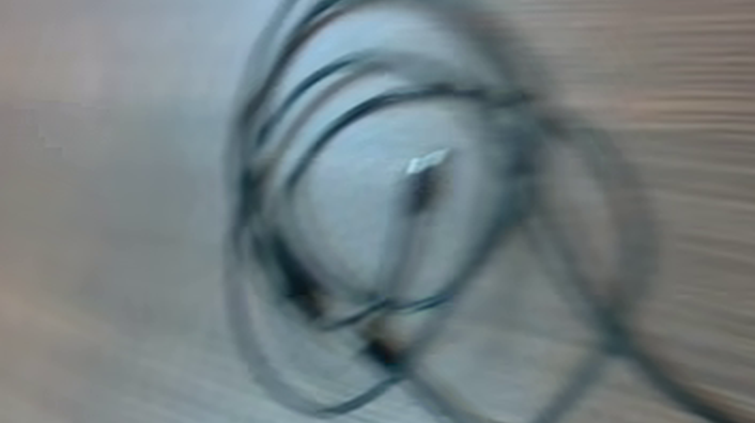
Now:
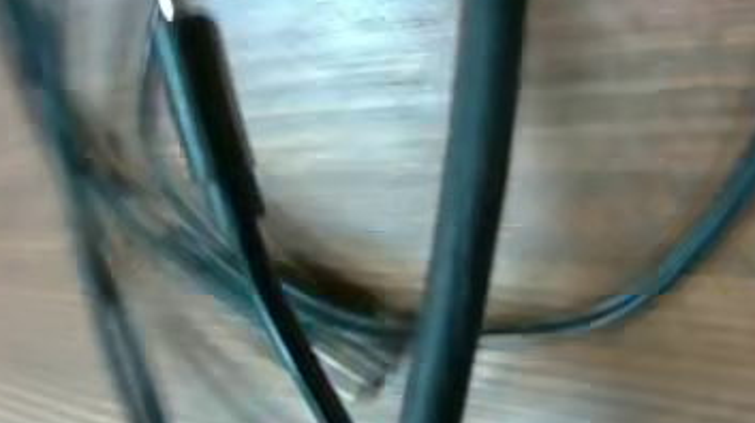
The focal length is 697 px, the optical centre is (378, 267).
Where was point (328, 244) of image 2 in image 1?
[309, 276]
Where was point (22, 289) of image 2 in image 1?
[159, 274]
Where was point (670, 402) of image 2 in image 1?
[409, 346]
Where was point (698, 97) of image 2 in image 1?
[424, 250]
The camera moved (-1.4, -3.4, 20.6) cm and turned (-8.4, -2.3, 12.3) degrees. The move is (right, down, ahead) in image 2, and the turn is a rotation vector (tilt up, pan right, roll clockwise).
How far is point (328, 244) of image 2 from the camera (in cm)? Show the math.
Match in image 1: (309, 276)
Lens distortion: small
With the camera's turn undone = (309, 276) rotated by (8.4, 2.3, -12.3) degrees = (329, 186)
Shift in y = 186 - 244 = -58 px
Pixels from centre = 186 - 267 = -81 px
Depth = (focal length × move down - pixels from centre × move ahead) / shift = (697 × (-3.4) - (-81) × 20.6) / (-58) = (-2369.8 - (-1668.6)) / (-58) = -701.2 / (-58) = 12.1 cm
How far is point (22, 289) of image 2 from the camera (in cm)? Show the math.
Match in image 1: (159, 274)
Lens distortion: small
With the camera's turn undone = (159, 274) rotated by (8.4, 2.3, -12.3) degrees = (184, 216)
Shift in x = 184 - 22 = 162 px
Pixels from centre = 184 - 378 = -194 px
Depth = (focal length × move right - pixels from centre × move ahead) / shift = (697 × (-1.4) - (-194) × 20.6) / 162 = (-975.8 - (-3996.4)) / 162 = 3020.6 / 162 = 18.6 cm
